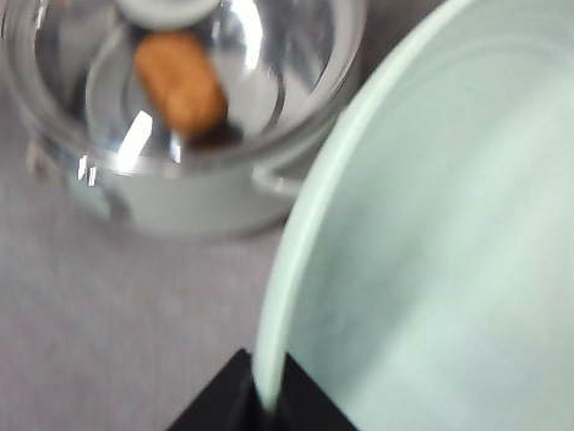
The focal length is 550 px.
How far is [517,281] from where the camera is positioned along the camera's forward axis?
0.594 ft

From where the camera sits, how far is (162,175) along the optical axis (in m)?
0.326

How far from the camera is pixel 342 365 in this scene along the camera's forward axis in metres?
0.146

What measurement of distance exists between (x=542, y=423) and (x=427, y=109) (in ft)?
0.395

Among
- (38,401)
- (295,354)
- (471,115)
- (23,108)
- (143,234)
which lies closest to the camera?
(295,354)

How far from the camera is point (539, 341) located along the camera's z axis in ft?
0.615

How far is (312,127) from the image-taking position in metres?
0.343

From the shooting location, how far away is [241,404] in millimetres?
96

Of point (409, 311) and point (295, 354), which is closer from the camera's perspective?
point (295, 354)

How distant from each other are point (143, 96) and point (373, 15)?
9.26 inches

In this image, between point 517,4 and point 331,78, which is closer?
point 517,4

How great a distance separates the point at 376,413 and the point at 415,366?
0.020m

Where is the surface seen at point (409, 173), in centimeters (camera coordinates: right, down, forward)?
(3.2, -1.1, 14.7)

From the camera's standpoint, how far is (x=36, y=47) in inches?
14.59

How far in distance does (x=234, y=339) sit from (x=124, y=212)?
0.417 ft

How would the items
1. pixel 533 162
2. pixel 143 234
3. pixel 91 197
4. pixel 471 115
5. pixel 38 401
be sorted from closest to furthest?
pixel 471 115
pixel 533 162
pixel 91 197
pixel 38 401
pixel 143 234

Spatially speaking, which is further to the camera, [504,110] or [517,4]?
[504,110]

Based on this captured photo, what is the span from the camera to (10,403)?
406 mm

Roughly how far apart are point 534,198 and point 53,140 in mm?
278

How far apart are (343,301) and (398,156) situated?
40 mm

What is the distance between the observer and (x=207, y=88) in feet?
1.304

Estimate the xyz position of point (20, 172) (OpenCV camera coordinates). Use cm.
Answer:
(-23.4, -3.8, 47.9)

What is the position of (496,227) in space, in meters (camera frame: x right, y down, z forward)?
(0.064, 0.004, 0.174)
